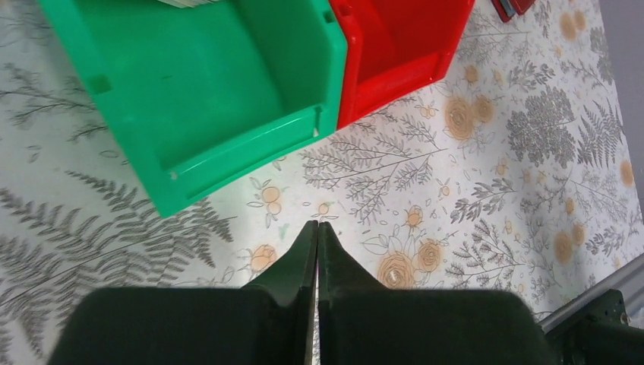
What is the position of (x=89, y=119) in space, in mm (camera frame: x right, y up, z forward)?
(-134, 38, 185)

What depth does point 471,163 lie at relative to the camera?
33.2 cm

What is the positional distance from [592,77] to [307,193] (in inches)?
19.41

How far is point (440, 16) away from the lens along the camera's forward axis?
0.244 metres

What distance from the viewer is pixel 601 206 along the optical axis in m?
0.449

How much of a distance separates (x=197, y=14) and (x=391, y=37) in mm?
161

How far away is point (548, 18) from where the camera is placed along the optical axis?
43.0 cm

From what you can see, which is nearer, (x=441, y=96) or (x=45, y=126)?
(x=45, y=126)

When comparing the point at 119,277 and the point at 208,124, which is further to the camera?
the point at 208,124

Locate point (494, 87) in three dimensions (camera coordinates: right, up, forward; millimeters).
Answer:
(191, 110, 361)

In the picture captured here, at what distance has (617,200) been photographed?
471 millimetres

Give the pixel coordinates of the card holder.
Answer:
(516, 4)

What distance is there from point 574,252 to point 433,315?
0.488m

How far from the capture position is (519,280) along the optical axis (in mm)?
351

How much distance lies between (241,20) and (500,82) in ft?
0.971

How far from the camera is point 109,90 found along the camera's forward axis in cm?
12.3

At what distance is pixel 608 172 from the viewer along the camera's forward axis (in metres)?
0.468

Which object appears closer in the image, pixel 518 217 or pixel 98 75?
pixel 98 75
